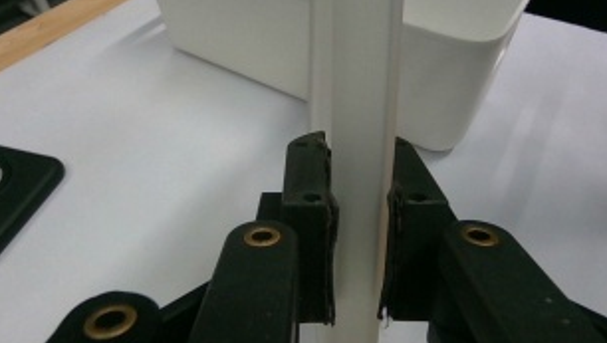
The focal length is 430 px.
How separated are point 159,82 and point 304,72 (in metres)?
0.130

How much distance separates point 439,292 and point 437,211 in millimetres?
16

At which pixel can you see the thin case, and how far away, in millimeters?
(358, 66), 65 millimeters

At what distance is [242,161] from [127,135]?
0.298 ft

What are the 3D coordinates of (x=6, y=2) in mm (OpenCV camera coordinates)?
(-1214, -692, 1731)

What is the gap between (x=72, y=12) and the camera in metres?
0.476

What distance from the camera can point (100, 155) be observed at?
0.302m

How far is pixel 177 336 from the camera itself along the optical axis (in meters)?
0.066

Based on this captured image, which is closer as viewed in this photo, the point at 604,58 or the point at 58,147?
the point at 58,147

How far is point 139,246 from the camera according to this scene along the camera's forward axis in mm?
254

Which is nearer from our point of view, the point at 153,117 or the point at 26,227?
the point at 26,227

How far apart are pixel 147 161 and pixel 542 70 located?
322 millimetres

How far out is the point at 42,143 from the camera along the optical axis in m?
0.311

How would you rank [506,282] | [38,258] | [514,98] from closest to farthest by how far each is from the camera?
1. [506,282]
2. [38,258]
3. [514,98]

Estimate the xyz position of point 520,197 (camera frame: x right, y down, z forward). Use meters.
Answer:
(0.137, 0.016, 0.271)

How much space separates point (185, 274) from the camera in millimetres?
241

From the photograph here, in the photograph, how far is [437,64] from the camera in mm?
236

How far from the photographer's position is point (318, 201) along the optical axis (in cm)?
8.0
